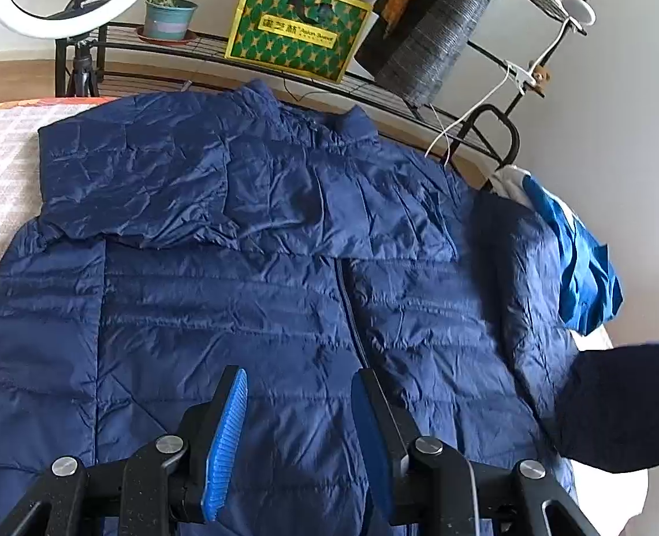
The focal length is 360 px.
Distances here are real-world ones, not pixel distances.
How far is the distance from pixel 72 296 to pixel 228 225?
0.480 ft

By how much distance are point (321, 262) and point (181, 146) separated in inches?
7.91

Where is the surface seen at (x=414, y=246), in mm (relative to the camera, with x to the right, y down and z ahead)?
(92, -24, 382)

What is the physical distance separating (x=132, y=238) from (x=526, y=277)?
1.357ft

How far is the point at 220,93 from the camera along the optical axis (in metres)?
0.454

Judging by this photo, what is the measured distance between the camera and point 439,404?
0.869 feet

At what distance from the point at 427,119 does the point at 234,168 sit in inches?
38.94

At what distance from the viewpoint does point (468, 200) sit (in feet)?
1.695

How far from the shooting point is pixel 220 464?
7.9 cm

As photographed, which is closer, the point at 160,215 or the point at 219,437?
the point at 219,437

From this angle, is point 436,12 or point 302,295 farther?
point 436,12

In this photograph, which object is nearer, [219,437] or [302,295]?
[219,437]

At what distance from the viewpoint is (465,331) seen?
33.8 cm

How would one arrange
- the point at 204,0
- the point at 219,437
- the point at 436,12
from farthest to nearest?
the point at 204,0 > the point at 436,12 > the point at 219,437

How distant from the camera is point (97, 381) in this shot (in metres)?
0.179

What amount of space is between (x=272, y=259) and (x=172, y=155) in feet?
0.538

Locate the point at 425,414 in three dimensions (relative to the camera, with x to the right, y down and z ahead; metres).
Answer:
(0.075, 0.110, 0.251)

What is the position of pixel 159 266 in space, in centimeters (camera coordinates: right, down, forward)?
(-13.0, -0.2, 25.5)

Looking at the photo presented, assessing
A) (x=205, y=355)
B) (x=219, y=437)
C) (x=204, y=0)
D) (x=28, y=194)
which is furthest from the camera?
(x=204, y=0)

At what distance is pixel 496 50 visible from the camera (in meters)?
1.101

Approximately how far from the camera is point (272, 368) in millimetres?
226

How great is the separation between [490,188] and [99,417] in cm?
64.9

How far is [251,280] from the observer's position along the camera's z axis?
0.279 meters
